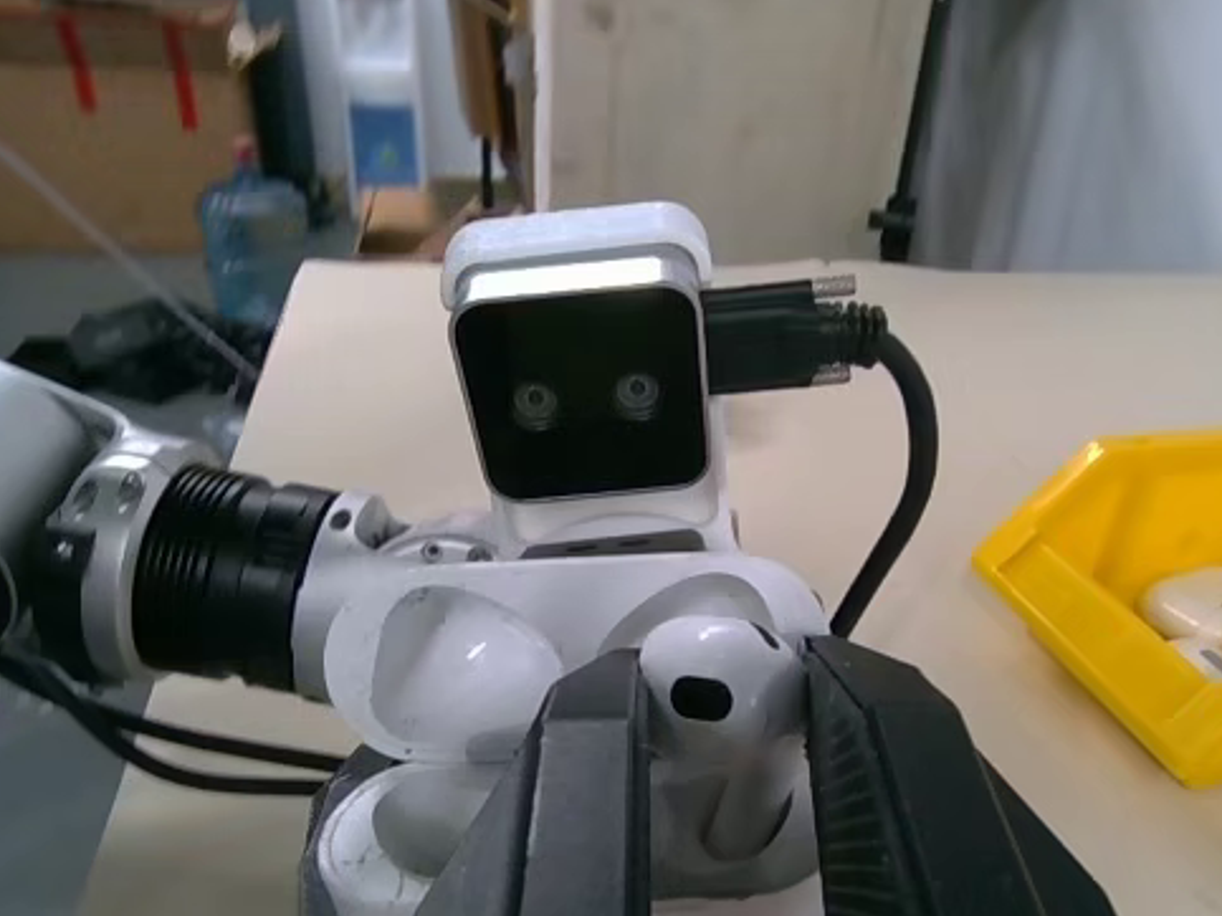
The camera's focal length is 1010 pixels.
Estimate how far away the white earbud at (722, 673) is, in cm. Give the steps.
Actual span ~ 1.4 cm
Endpoints: (722, 618), (722, 765)
Span in pixels = 765 - 618 = 147 px
Depth = focal length * actual span / span in pixels = 1010 * 1.4 / 147 = 9.6 cm
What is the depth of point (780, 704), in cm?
9.9
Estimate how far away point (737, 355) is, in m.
0.170
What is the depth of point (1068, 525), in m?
0.365
